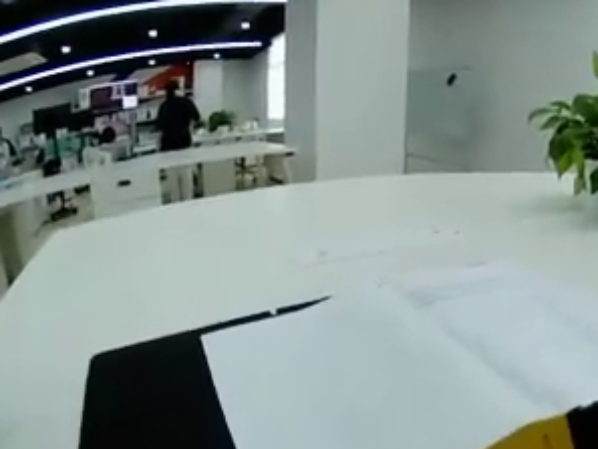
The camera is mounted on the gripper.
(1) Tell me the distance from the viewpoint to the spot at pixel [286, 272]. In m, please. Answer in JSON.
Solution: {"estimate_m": 0.52}
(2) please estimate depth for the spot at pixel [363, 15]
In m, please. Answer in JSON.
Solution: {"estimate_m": 2.75}
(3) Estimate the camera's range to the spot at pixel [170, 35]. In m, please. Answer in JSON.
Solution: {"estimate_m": 6.05}
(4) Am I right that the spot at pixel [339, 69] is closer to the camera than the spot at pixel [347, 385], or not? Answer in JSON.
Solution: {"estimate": false}
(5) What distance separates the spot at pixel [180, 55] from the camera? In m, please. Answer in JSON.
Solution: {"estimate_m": 6.26}
